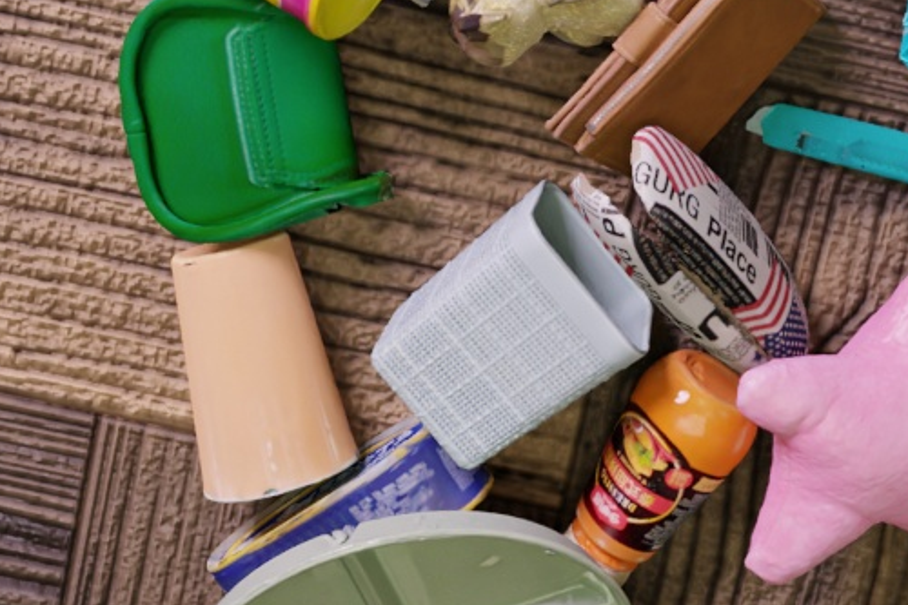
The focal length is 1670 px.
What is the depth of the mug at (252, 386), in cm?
84.5
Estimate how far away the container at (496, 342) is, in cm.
83.6
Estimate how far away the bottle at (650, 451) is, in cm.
86.7
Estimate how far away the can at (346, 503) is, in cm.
85.6
